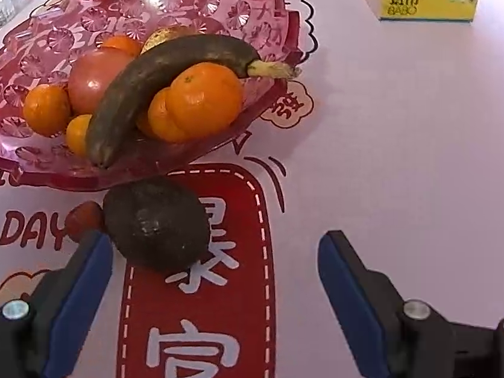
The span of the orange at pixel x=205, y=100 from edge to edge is 4.3cm.
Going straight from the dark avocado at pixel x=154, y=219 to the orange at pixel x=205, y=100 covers 7.2cm.
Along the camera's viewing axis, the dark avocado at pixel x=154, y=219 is 19.9cm out.
